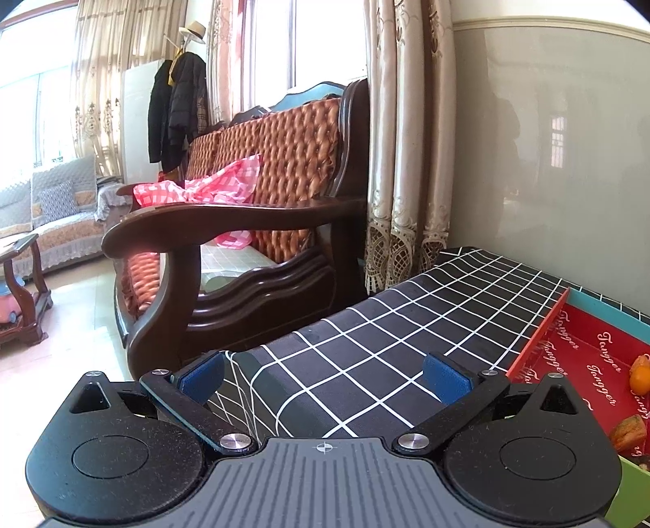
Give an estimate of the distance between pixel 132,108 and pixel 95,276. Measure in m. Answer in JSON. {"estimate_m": 1.62}
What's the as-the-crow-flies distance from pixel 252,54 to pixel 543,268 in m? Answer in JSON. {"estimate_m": 1.66}
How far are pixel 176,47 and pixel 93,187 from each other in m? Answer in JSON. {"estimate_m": 1.41}
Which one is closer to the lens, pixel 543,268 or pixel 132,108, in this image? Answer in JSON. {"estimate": "pixel 543,268"}
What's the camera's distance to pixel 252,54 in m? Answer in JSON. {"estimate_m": 1.28}
